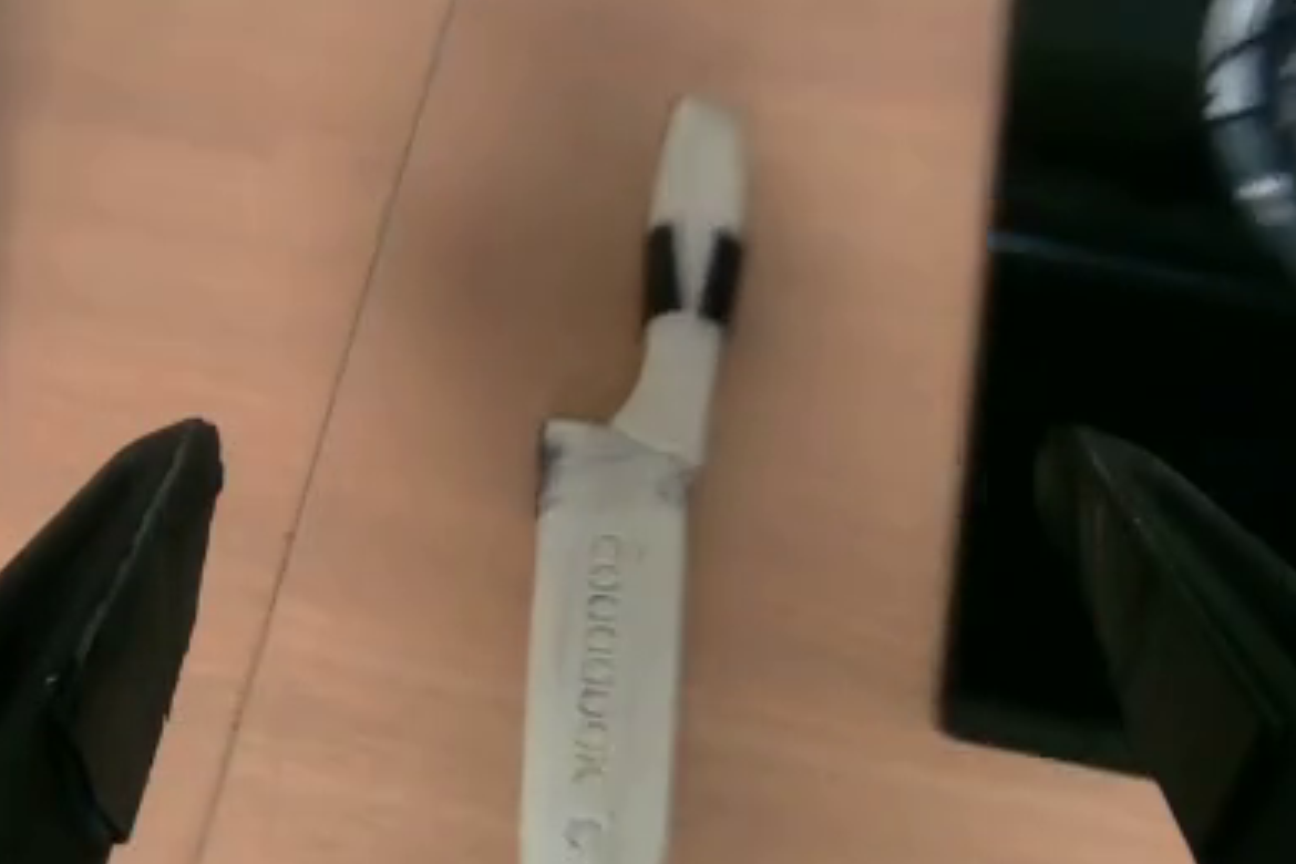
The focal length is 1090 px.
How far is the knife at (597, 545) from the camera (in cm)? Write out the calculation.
True size ≈ 4.2 cm
Edge pixels: (539, 538), (681, 556)
Size in the image = sqrt((681 - 539)^2 + (556 - 538)^2) = 143 px
Distance from the camera = focal length * true size / size in the image = 1090 * 4.2 / 143 = 32.0 cm
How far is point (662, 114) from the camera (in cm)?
38.2
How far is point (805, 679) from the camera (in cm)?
32.2
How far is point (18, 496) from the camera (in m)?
0.335
